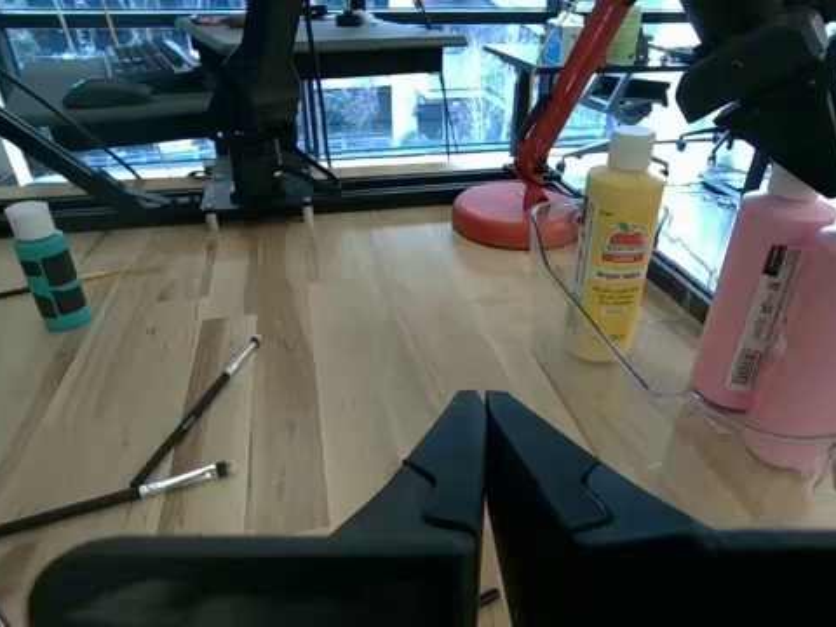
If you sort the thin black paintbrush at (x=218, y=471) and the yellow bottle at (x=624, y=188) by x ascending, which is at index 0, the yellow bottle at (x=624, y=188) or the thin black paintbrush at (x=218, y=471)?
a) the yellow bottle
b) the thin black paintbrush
b
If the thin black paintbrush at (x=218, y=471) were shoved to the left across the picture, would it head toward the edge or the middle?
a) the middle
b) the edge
b
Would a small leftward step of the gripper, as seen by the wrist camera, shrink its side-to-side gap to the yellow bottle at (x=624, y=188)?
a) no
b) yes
a
